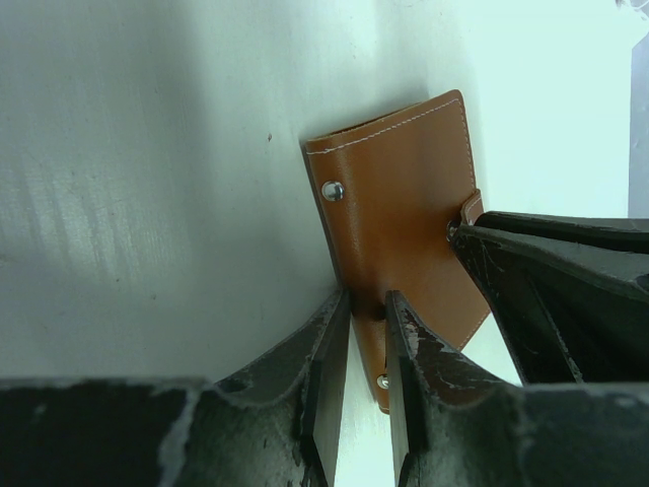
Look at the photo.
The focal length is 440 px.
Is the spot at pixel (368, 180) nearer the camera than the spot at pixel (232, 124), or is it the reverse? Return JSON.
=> {"value": "spot at pixel (232, 124)"}
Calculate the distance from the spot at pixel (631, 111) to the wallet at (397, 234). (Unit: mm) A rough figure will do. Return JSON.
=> {"value_mm": 515}
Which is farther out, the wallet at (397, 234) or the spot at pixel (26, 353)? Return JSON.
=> {"value": "wallet at (397, 234)"}
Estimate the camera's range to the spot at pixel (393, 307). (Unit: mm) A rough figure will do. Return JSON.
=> {"value_mm": 123}
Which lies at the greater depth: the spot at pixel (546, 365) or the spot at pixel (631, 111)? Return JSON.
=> {"value": "spot at pixel (631, 111)"}
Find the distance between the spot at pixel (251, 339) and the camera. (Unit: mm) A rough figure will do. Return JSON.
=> {"value_mm": 129}
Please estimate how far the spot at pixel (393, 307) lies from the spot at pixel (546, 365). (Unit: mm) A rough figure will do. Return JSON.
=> {"value_mm": 54}
